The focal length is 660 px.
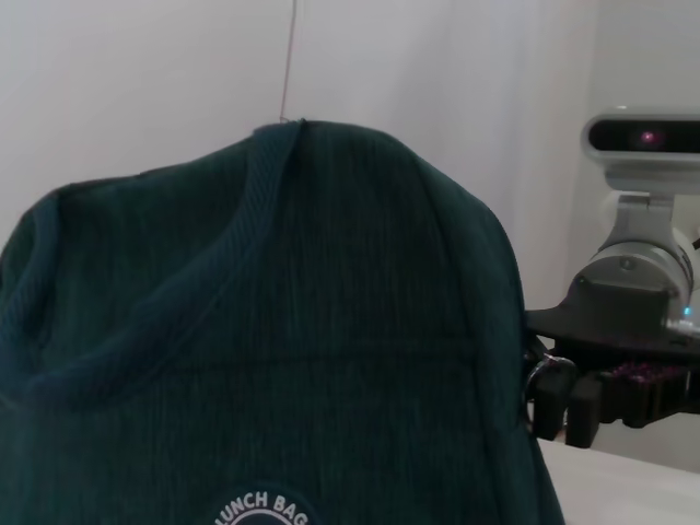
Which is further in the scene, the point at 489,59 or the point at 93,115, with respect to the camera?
the point at 489,59

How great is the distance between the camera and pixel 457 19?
106.3cm

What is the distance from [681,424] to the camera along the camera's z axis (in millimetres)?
1585

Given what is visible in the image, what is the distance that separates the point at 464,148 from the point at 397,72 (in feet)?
0.819

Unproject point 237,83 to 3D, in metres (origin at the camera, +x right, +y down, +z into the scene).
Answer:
(-0.107, -0.186, 0.684)

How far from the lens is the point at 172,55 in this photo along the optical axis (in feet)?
2.014

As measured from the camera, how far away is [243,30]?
683mm

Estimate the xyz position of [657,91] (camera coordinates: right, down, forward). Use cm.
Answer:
(76.0, -42.1, 162.4)

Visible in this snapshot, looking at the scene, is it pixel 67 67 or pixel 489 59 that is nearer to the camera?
pixel 67 67

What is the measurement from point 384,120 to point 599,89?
1.000m

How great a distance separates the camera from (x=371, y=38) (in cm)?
87.1

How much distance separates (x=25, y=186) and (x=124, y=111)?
0.364ft

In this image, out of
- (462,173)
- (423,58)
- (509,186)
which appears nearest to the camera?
(423,58)

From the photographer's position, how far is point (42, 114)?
52.0 cm

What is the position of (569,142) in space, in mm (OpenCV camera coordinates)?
(547, -297, 1620)

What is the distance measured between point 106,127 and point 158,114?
0.183ft

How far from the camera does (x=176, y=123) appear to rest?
24.66 inches

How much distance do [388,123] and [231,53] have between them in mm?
308

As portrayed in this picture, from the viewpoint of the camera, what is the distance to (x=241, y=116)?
0.692 meters

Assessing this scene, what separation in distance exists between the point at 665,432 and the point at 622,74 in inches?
34.48

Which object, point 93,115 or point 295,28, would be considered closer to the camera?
point 93,115

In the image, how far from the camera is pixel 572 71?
5.165ft

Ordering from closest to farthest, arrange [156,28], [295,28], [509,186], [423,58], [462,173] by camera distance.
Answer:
[156,28], [295,28], [423,58], [462,173], [509,186]
